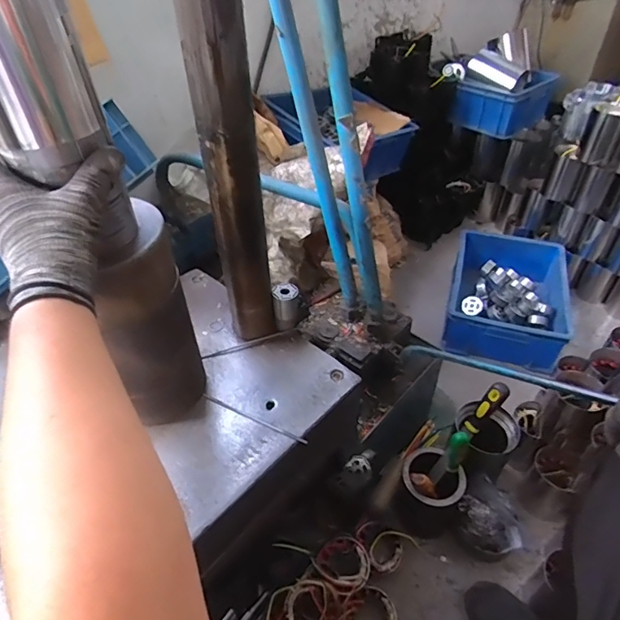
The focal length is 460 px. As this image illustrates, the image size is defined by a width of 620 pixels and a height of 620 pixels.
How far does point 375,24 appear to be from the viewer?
5.128ft

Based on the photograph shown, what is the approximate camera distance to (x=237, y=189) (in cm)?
54.1

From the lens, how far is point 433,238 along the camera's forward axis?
1663mm

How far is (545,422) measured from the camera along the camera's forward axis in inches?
38.58

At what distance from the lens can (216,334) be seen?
712mm

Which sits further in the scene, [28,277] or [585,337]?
[585,337]

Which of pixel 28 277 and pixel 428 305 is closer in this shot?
pixel 28 277

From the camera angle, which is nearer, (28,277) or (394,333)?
(28,277)

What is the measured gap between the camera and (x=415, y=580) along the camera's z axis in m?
0.857

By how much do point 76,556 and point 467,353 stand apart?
3.825 feet

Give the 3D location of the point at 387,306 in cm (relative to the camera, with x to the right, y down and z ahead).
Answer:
(14.6, -0.7, 86.8)

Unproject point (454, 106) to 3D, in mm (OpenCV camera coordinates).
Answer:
(488, -689, 1564)

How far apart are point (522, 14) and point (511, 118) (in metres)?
1.287

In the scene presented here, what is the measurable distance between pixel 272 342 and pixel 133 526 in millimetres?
494

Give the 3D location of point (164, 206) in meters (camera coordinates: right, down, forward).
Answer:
(-0.306, -0.218, 0.973)

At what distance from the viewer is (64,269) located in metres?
0.347

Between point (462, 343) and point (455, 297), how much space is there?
0.137 metres

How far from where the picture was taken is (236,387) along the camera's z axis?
2.089 feet

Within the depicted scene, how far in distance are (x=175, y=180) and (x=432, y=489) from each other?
898 millimetres

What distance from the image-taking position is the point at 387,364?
89.0 centimetres

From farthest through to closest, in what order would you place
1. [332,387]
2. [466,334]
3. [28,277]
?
[466,334] → [332,387] → [28,277]

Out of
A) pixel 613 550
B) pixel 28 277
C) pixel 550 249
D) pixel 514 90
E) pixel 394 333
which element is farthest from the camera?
pixel 514 90

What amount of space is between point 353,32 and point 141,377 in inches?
55.86
